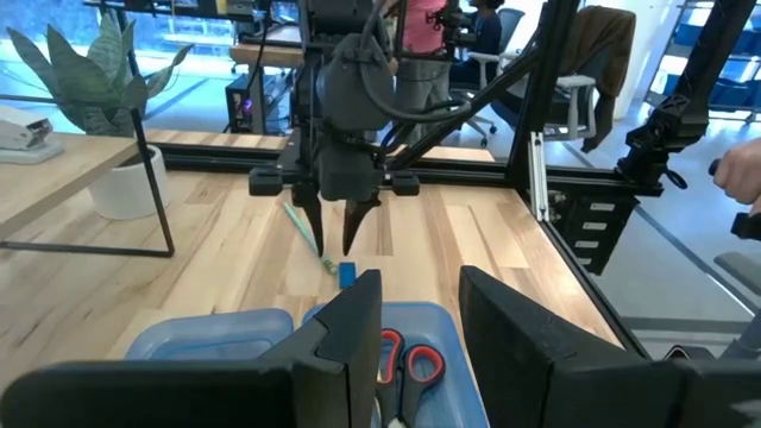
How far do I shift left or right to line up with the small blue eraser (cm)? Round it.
left 5 cm

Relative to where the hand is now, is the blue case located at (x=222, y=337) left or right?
left

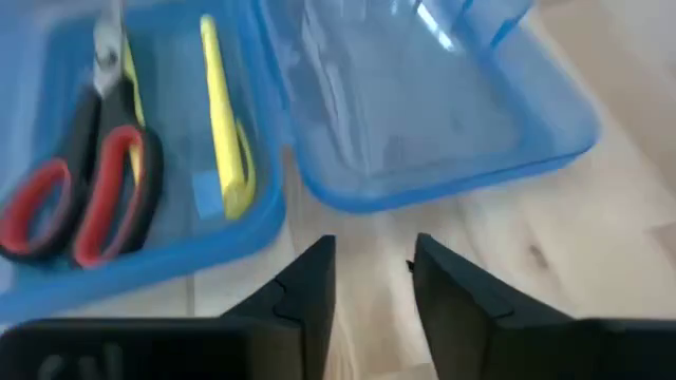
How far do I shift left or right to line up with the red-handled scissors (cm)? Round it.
left 13 cm

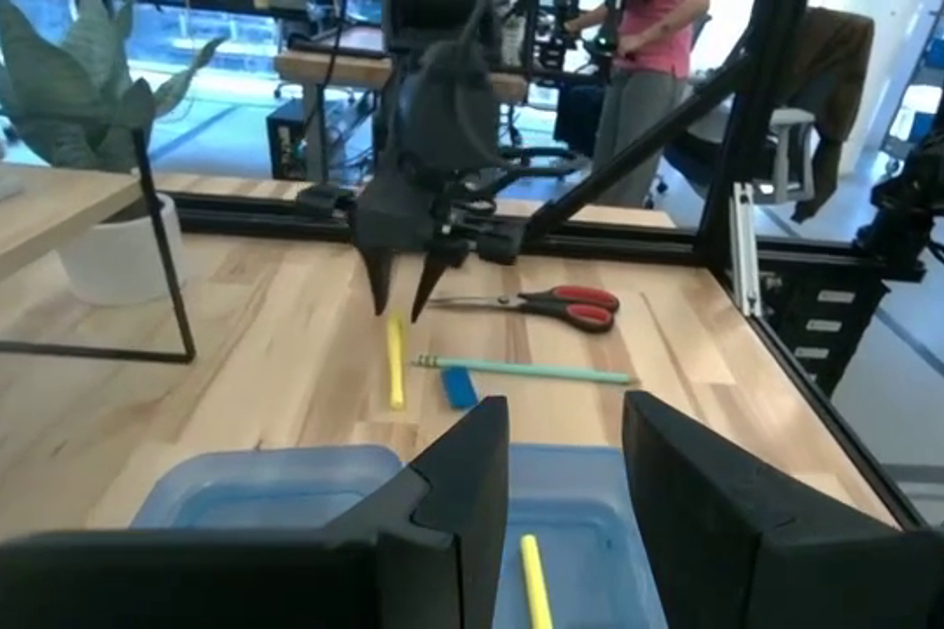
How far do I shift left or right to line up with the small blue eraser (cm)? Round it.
left 6 cm

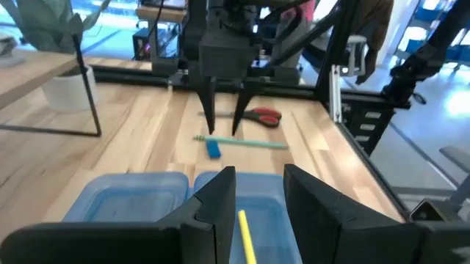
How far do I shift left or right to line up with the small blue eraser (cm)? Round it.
left 6 cm

